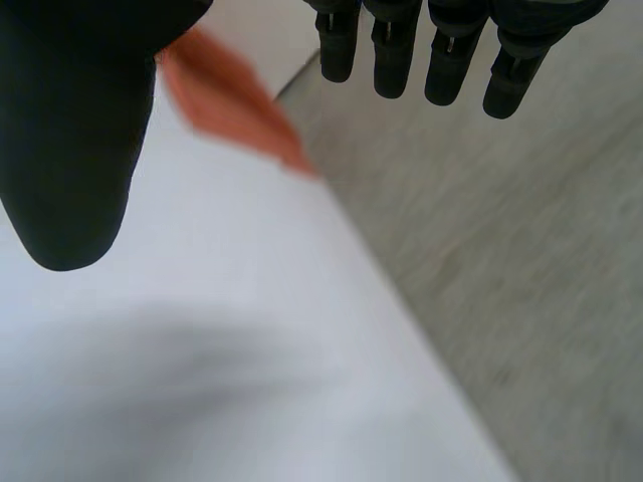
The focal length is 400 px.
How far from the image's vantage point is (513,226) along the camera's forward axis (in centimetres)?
62.5

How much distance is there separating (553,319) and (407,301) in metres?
0.224

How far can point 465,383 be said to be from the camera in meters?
0.618

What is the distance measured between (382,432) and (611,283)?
0.399 meters

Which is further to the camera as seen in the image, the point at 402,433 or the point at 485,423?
the point at 485,423

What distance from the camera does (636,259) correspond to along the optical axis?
52.9cm

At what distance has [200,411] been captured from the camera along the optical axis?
241mm

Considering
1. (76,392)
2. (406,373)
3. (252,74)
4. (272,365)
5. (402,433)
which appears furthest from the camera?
(252,74)

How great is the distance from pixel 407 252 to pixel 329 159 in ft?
0.923

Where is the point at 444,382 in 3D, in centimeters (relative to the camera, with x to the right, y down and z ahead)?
(19.6, 22.4, 61.1)

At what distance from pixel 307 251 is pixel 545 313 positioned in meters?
0.361

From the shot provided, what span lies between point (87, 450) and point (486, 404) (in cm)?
56.9

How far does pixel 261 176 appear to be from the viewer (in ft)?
1.931

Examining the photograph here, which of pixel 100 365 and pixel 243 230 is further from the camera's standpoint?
pixel 243 230

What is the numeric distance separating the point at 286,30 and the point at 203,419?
0.838 metres

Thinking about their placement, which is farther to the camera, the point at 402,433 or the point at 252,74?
the point at 252,74

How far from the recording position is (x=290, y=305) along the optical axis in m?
0.403

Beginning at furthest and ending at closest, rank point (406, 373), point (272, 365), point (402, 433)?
point (406, 373) > point (402, 433) > point (272, 365)

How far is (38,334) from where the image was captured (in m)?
0.202

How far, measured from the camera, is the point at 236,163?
0.548 m

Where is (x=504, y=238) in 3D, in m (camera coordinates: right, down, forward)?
(0.297, 0.001, 0.628)

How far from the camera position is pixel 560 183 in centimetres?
59.9

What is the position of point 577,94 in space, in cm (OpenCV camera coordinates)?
(40.3, -22.3, 61.0)
